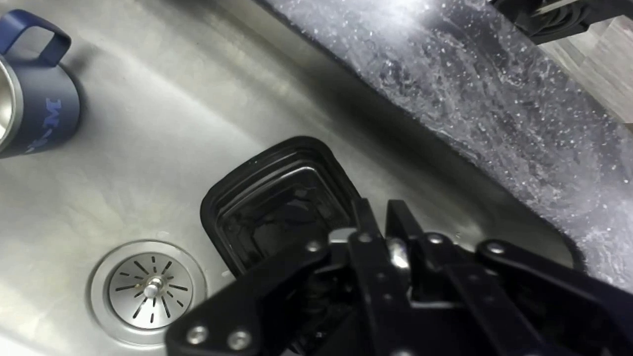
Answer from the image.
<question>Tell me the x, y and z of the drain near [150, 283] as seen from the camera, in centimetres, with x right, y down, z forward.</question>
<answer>(-17.8, 11.2, 39.1)</answer>
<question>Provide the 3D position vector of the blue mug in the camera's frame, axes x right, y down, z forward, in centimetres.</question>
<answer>(-21.3, -6.8, 27.8)</answer>
